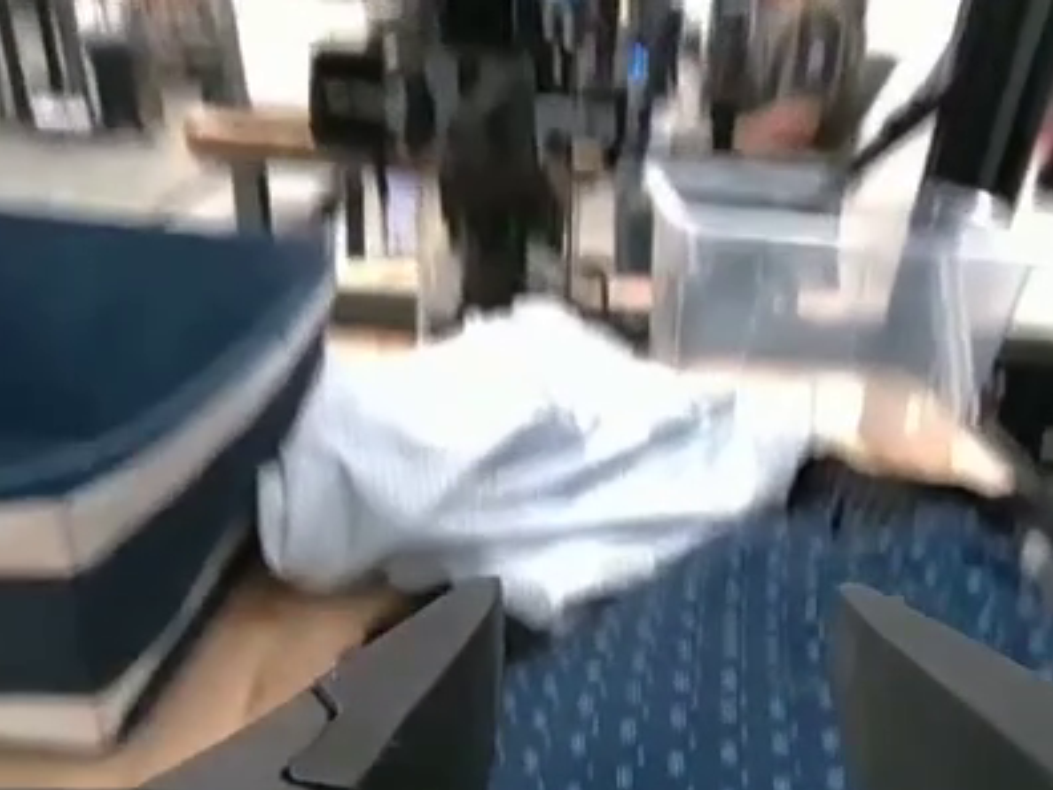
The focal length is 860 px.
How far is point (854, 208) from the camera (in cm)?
71.9
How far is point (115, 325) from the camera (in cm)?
47.4
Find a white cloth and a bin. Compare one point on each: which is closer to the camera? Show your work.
White cloth: at (511, 453), depth: about 41.7 cm
Bin: at (19, 376), depth: about 48.3 cm
Comparison: 41.7 < 48.3
Closer to the camera: white cloth
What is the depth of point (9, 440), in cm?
49.1
